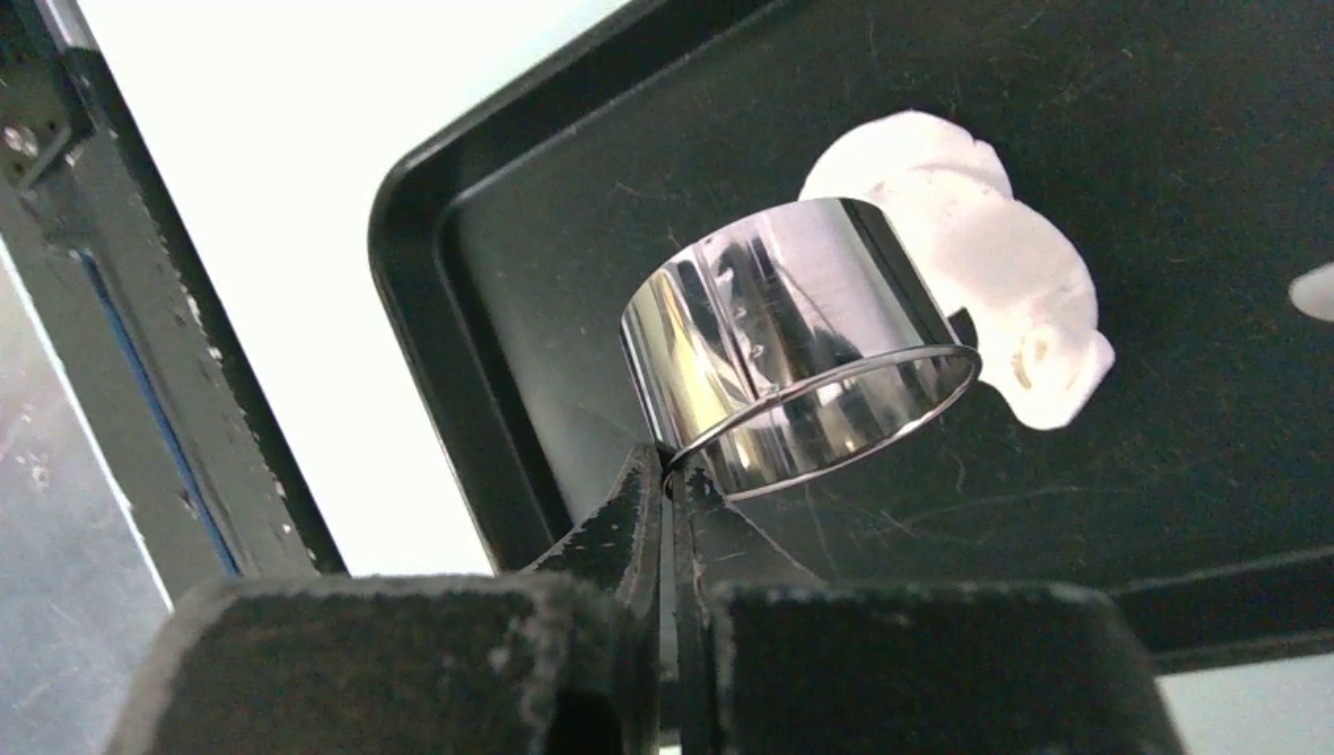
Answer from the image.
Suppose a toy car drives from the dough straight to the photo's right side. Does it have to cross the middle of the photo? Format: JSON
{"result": "no"}
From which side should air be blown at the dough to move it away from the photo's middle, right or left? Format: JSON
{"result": "left"}
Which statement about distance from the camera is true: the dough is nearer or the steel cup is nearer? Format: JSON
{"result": "the steel cup is nearer"}
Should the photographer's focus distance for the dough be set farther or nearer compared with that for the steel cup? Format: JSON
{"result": "farther"}
